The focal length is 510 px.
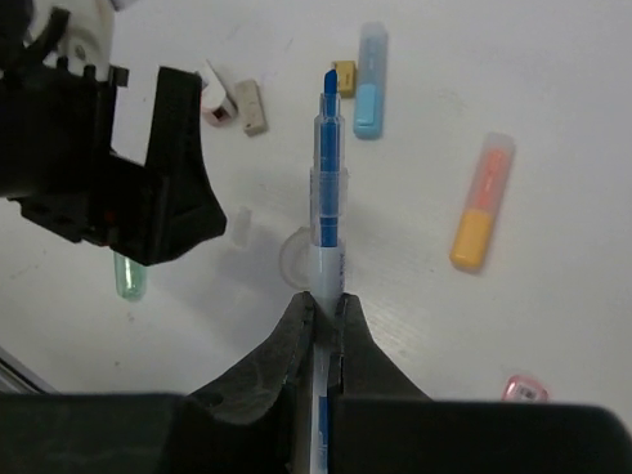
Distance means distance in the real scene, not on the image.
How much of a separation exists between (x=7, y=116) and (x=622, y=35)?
1.514 feet

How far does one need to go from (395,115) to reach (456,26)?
107 millimetres

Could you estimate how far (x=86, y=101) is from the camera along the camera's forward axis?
0.782 ft

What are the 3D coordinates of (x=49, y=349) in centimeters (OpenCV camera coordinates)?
(-23.1, 9.8, 45.0)

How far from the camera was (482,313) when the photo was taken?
0.373 metres

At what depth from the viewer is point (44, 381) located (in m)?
0.441

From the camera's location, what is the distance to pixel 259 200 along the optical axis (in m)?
0.450

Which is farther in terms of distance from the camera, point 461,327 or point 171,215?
point 461,327

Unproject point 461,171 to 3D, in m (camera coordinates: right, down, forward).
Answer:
(0.121, -0.054, 0.414)

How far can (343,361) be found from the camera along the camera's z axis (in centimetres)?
9.3

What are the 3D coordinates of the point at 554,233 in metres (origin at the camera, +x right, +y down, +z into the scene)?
(0.184, -0.003, 0.379)

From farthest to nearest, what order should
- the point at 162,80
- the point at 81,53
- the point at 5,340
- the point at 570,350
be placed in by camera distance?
the point at 5,340, the point at 570,350, the point at 162,80, the point at 81,53

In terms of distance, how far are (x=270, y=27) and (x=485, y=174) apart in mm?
269

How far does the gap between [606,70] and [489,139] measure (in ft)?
0.394

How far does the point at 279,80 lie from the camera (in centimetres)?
48.8

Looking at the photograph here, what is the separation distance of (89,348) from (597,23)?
0.526 m

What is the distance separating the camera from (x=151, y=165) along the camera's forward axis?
0.259 m

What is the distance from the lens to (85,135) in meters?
0.243

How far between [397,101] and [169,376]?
0.306 m

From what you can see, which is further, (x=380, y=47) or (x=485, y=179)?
(x=380, y=47)

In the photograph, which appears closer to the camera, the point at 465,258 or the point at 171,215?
the point at 171,215

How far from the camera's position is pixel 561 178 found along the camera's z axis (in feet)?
1.285

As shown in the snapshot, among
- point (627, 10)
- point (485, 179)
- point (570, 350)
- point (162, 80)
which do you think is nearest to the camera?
point (162, 80)
